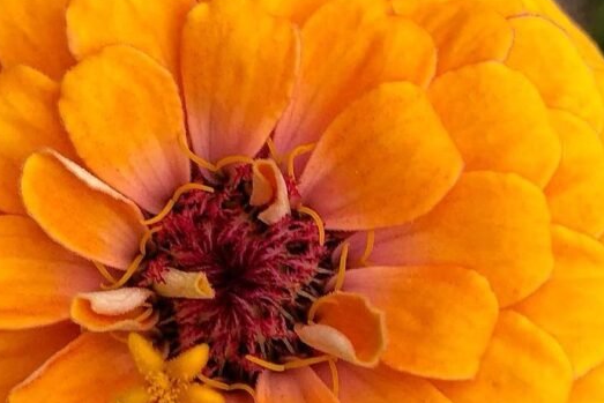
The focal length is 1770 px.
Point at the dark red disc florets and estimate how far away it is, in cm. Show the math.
Location: (237, 274)
Opposite edges: (221, 172), (251, 381)
Size in the image = sqrt((251 - 221)^2 + (381 - 172)^2) = 211 px
Physical size ≈ 2.0 cm
Distance from the camera = focal length * physical size / size in the image = 1770 * 2.0 / 211 = 16.8 cm
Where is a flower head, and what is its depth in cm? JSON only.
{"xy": [256, 282], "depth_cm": 16.5}
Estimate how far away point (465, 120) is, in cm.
15.5
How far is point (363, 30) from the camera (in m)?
0.155
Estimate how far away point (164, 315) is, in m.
0.166
